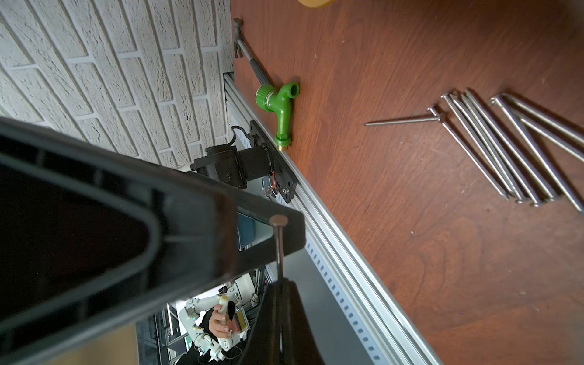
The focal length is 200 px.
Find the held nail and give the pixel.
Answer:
(280, 246)

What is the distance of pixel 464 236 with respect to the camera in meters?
0.16

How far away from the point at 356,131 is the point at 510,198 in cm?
12.7

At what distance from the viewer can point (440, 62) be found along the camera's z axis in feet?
0.46

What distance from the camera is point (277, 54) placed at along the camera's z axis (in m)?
0.31

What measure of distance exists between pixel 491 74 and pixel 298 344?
167 millimetres

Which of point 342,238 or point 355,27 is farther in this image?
point 342,238

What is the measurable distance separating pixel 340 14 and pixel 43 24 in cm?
54.9

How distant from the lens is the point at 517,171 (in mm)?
121

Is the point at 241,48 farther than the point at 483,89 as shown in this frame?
Yes

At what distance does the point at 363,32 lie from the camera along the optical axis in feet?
0.60

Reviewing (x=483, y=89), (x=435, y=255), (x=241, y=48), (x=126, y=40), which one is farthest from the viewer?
(x=126, y=40)

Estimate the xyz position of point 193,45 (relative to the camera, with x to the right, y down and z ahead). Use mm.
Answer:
(-217, -308, 508)

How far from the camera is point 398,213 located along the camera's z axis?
20.4 centimetres

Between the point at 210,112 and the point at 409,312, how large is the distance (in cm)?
63.7

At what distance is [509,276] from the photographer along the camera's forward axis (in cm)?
14.0

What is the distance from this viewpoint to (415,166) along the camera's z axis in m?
0.17

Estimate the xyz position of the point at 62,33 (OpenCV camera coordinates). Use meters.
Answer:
(-0.428, -0.266, 0.399)
